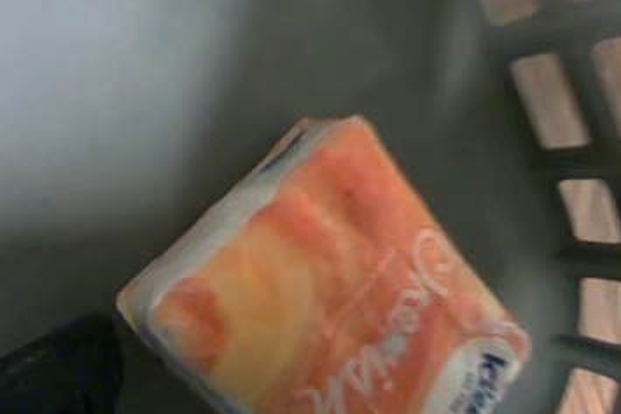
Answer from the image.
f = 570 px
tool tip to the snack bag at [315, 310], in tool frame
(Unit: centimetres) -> Travel 1.3 cm left, 0.5 cm up and 0.4 cm forward.
